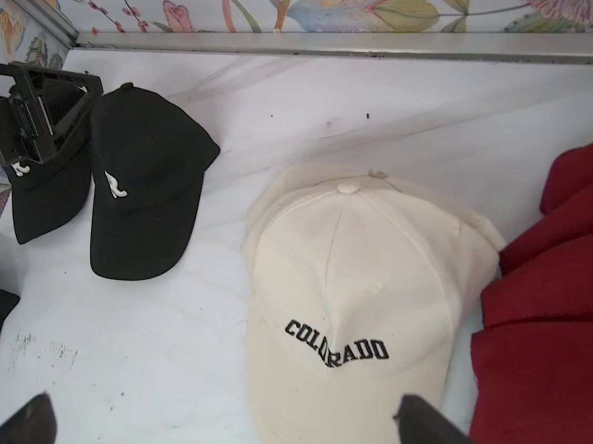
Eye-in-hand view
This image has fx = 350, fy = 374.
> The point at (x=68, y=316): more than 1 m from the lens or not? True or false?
false
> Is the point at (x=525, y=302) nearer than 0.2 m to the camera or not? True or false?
false
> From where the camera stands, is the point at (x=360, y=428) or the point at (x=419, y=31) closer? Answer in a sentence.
Comparing the point at (x=360, y=428) and the point at (x=419, y=31), the smaller distance from the camera belongs to the point at (x=360, y=428).
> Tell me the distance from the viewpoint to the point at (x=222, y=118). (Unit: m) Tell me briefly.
The depth at the point at (x=222, y=118) is 0.434 m.
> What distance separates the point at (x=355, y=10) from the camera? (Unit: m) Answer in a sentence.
The range from the camera to the point at (x=355, y=10) is 0.414 m.
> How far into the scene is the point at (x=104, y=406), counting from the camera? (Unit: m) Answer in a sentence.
In camera coordinates, the point at (x=104, y=406) has a depth of 0.379 m.
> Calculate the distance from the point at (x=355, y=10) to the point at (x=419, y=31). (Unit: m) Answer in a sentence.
The real-world distance between the point at (x=355, y=10) and the point at (x=419, y=31) is approximately 0.073 m.
